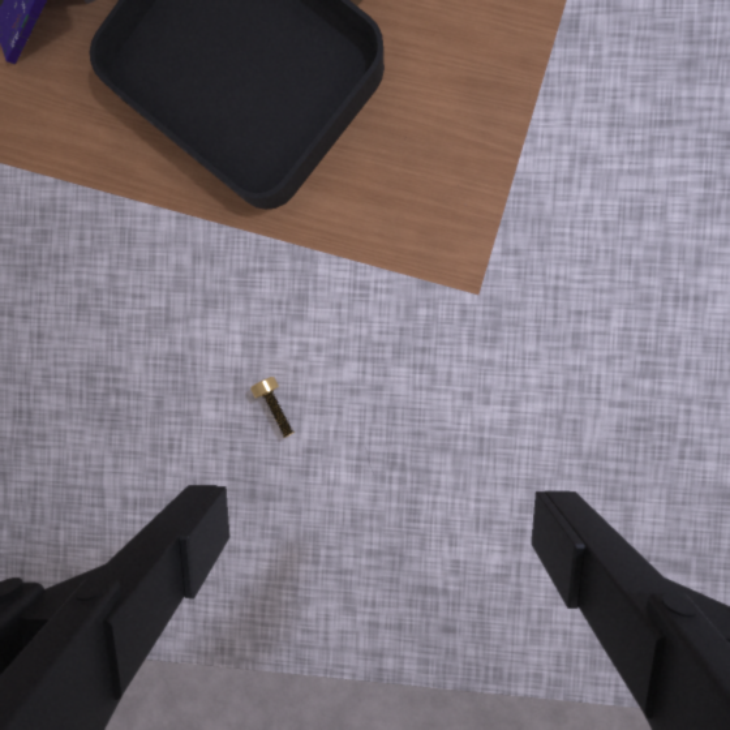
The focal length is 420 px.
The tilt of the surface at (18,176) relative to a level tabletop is 0 degrees.
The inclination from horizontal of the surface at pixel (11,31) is 31 degrees.
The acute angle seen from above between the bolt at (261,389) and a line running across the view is 63 degrees.
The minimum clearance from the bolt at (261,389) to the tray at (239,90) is 12.3 cm.
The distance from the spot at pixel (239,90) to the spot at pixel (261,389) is 21.7 cm.
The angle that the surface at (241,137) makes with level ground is 0 degrees.
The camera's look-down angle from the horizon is 86 degrees.
